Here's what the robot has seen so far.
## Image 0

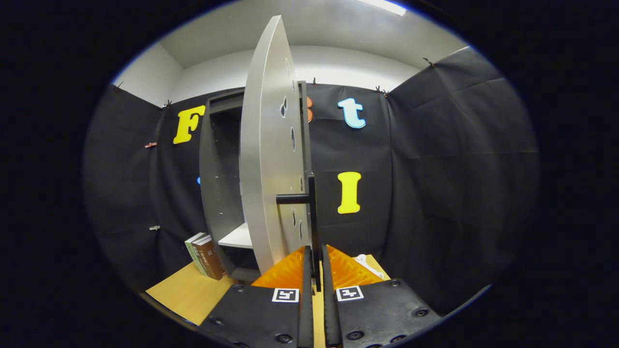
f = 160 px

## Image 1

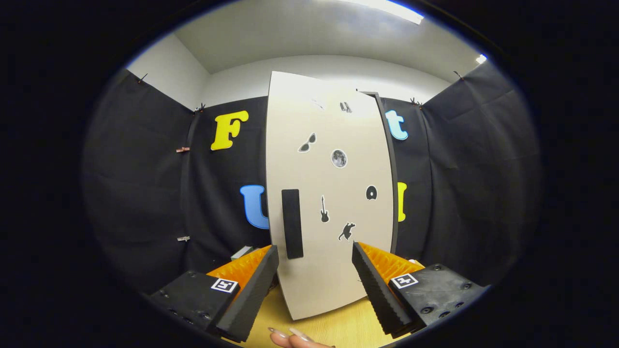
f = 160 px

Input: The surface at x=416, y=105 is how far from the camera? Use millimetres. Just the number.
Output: 802
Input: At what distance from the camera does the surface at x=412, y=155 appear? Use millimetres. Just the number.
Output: 753
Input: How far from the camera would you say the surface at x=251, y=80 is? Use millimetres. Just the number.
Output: 1059
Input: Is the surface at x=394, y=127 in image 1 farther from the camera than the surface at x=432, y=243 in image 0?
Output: Yes.
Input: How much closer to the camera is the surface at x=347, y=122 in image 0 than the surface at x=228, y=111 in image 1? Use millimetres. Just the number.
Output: 187
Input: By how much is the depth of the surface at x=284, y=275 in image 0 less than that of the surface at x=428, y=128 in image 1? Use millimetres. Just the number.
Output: 659
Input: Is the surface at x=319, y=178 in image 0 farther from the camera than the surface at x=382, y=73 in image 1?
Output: No.
